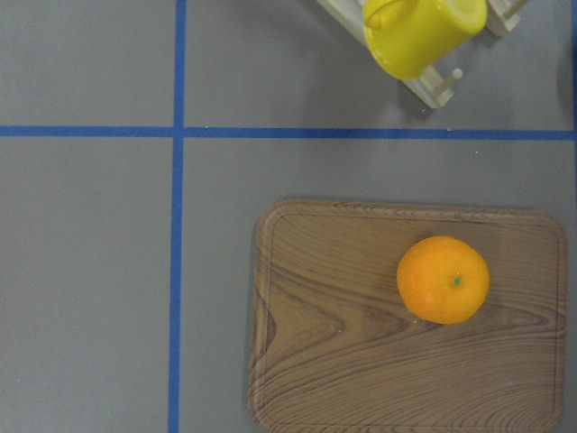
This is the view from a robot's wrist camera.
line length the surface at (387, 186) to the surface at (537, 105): 17.7 cm.
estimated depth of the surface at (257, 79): 41.0 cm.
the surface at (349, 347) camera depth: 39.2 cm.
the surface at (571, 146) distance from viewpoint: 42.5 cm.
